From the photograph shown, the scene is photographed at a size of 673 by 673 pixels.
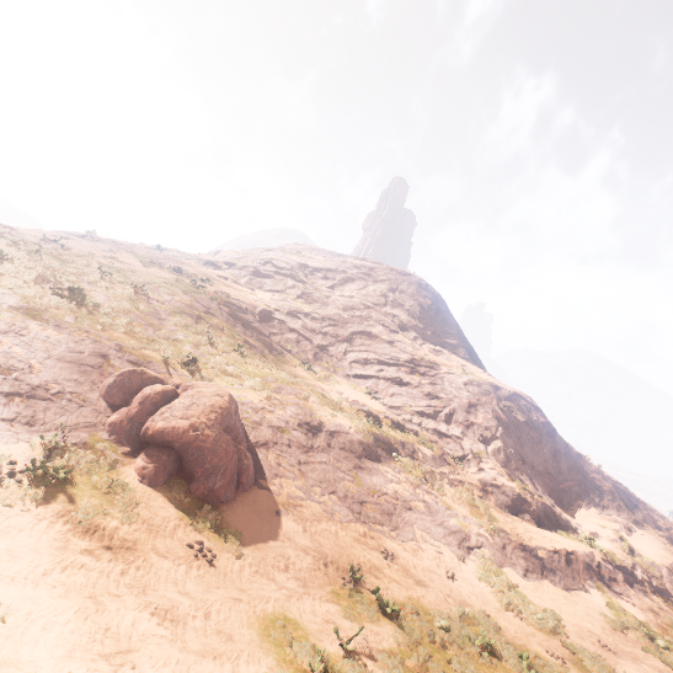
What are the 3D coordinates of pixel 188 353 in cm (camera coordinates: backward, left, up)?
(-1780, 668, -74)

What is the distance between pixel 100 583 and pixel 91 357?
844cm

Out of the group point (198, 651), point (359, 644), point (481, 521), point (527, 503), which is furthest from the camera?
point (527, 503)

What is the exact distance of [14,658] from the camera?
18.8 feet

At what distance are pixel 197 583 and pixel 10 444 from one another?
6045 mm

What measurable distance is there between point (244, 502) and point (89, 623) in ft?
19.5

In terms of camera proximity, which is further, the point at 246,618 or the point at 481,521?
the point at 481,521

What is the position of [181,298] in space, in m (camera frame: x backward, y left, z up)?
(-23.16, 9.19, 2.31)

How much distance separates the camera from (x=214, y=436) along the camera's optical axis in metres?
12.3

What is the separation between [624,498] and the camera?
114ft

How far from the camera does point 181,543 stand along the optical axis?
9.99 meters

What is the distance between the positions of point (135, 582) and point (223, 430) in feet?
17.8

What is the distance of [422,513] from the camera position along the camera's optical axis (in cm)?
1756

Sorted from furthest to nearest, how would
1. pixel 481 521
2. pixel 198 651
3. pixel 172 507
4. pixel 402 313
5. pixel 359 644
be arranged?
pixel 402 313 → pixel 481 521 → pixel 172 507 → pixel 359 644 → pixel 198 651

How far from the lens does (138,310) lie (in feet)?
62.8

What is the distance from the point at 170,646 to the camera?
7068mm

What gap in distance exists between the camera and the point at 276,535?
1199cm

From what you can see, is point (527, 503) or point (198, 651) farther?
point (527, 503)

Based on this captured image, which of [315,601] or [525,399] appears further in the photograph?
[525,399]

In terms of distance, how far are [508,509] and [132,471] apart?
63.4 ft

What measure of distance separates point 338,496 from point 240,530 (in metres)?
5.02

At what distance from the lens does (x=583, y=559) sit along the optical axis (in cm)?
2049

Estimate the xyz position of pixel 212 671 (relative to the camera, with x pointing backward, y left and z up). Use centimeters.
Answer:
(-682, 207, -555)
